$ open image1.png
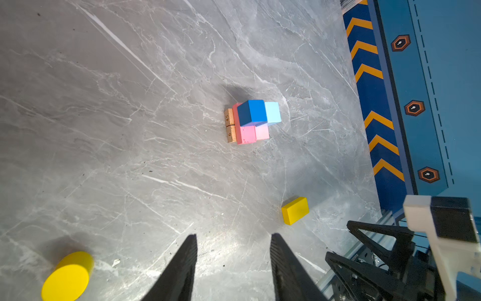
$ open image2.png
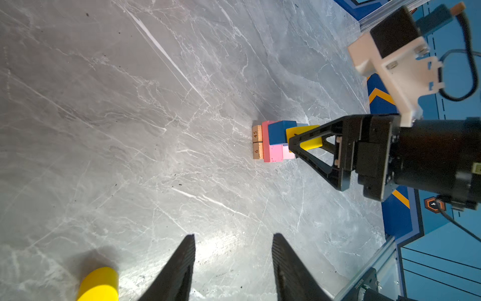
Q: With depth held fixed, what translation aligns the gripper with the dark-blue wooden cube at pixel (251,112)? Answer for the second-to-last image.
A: 0.027 meters to the right, 0.024 meters up
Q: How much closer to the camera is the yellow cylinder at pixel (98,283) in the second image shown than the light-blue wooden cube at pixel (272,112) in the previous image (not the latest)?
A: 0.119 meters
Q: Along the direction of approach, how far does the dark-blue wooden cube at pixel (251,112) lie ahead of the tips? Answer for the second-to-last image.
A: 0.169 meters
